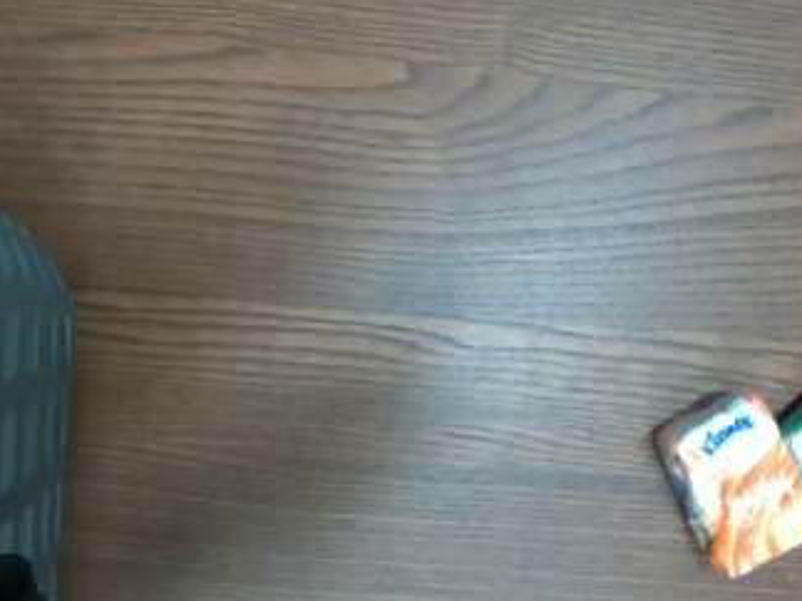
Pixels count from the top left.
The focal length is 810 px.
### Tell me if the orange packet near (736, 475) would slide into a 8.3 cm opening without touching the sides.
Yep.

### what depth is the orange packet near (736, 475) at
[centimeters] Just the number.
37.5

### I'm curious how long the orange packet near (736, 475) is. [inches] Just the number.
3.1

